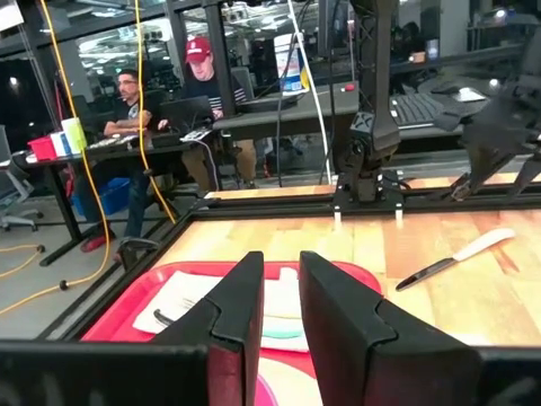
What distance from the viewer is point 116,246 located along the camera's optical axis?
261.0cm

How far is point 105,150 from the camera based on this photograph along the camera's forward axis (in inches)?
82.40

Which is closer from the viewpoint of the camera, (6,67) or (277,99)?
(277,99)

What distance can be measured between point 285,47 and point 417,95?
1.572 feet

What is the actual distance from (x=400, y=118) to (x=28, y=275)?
2.63m

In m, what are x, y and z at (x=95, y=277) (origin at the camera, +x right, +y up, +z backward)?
(-1.157, -0.494, -2.299)

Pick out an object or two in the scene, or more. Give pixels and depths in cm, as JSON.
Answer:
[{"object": "table", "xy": [256, 121], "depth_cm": 104.8}]

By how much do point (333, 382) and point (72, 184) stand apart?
3.28 m

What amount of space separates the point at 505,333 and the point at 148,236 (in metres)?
2.64

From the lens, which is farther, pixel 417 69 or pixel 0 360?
pixel 417 69

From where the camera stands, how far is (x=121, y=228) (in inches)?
112.83

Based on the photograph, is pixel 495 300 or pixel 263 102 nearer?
pixel 495 300

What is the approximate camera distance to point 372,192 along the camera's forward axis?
69.3 centimetres

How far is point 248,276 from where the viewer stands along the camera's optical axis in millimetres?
86

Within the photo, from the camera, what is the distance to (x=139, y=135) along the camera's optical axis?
217.1cm

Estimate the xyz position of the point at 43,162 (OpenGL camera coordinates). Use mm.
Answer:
(-1440, 254, -2183)

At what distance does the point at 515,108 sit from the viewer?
0.43m

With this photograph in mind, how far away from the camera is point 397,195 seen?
0.70 meters
